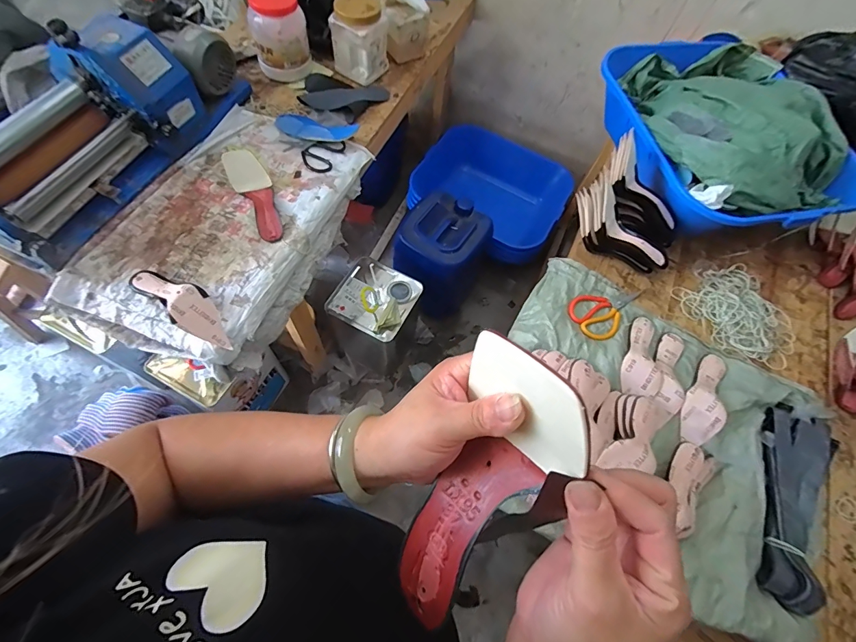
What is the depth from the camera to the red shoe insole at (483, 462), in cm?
24.0
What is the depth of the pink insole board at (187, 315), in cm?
77.1
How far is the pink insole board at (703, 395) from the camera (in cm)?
79.4
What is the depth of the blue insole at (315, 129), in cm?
104.8
